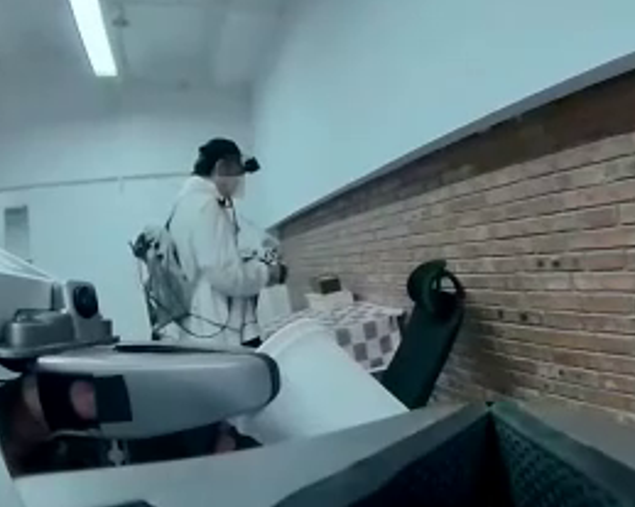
**How far does the camera sit from the point at column 199, row 135? Tell me briefly.**
The point at column 199, row 135 sits 4.23 m from the camera.

**How far does the camera sit from the point at column 560, row 180? Tell me briefly.**
The point at column 560, row 180 sits 0.85 m from the camera.

**How far does the camera sit from the point at column 177, row 280? Tell me briefly.**
The point at column 177, row 280 sits 1.64 m from the camera.

**How far does the camera sit from the point at column 587, row 84? Tell me briefly.**
The point at column 587, row 84 sits 0.65 m from the camera.

**How far does the camera sit from the point at column 469, row 170? Tell me briefly.**
The point at column 469, row 170 sits 1.22 m from the camera.

